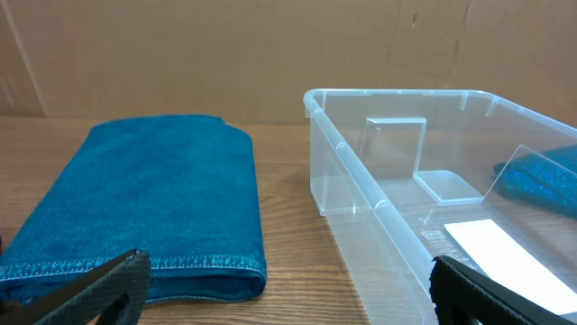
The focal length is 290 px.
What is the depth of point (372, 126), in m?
0.41
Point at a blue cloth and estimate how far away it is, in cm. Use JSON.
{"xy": [153, 192], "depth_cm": 30.2}
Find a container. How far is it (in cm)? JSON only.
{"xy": [416, 149], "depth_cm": 43.7}
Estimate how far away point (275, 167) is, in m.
0.47
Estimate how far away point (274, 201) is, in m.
0.40
